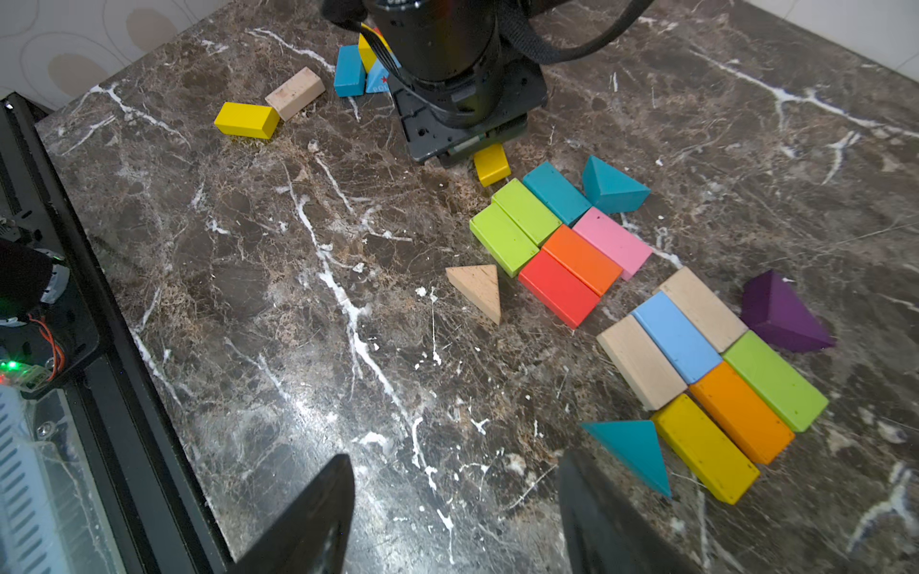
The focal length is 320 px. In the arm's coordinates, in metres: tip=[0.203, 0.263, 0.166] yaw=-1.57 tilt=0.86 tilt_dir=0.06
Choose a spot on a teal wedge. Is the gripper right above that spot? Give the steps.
Teal wedge: at (637, 451)
Spot straight below the gripper: (473, 444)
Error right in the image ≈ 0.104 m
Error up in the image ≈ -0.002 m
Image right, in the arm's axes = (cos(yaw), sin(yaw)) = (cos(-1.57), sin(-1.57)) = (0.001, -1.000)
Image up, in the arm's axes = (-sin(yaw), cos(yaw)) = (1.000, 0.001)
Move = error right × image right + error up × image up = 0.104 × (0.001, -1.000) + (-0.002) × (1.000, 0.001) = (-0.002, -0.104) m
Target = tip + move = (0.203, 0.263) + (-0.002, -0.104) = (0.201, 0.159) m
Distance to move = √((-0.002)² + (-0.104)²) = 0.104 m
Lined up (within 0.02 m)? 0.104 ≥ 0.02, so no
